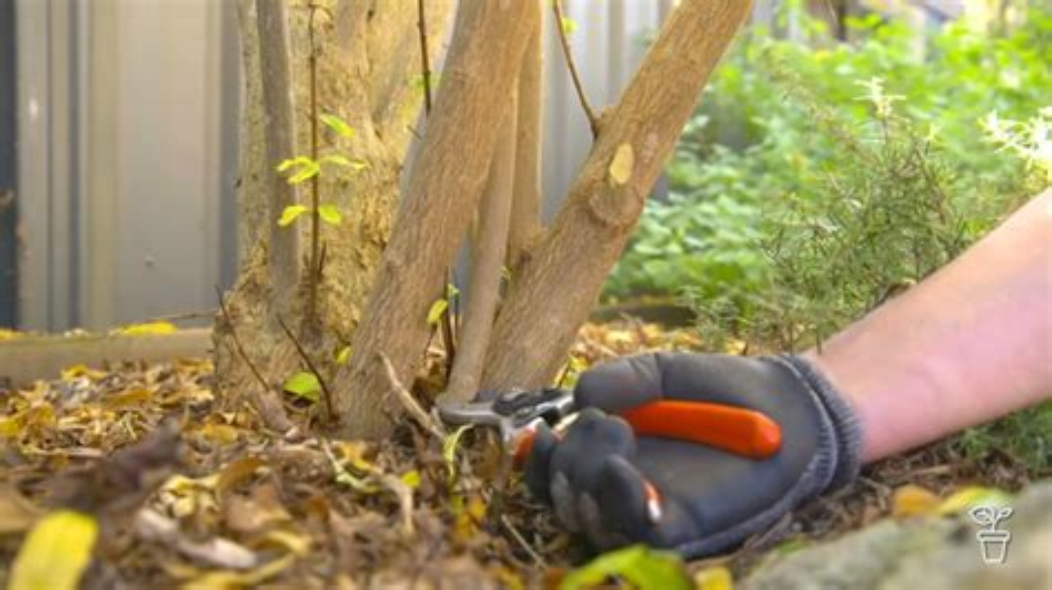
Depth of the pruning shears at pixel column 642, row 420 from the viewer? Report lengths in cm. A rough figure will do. About 120 centimetres.
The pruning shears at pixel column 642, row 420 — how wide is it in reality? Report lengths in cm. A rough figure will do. About 6 centimetres.
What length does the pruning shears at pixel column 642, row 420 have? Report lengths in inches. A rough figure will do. About 8 inches.
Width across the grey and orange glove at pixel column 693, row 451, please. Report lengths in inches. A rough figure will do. About 4 inches.
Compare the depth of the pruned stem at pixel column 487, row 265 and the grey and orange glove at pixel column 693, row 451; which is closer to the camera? The grey and orange glove.
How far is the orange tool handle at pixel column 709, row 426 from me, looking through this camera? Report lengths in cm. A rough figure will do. About 118 centimetres.
